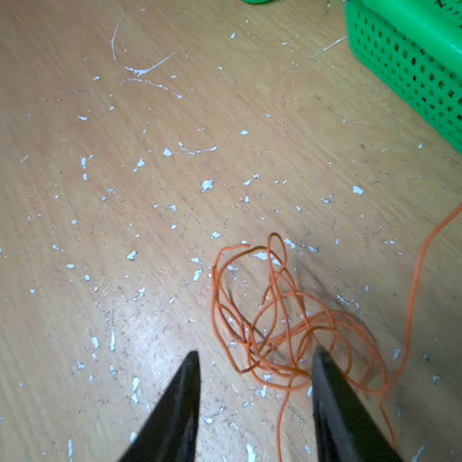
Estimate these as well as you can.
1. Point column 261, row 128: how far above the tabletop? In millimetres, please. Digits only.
0
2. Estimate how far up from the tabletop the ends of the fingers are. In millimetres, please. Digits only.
106
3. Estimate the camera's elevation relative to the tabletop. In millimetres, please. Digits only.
210
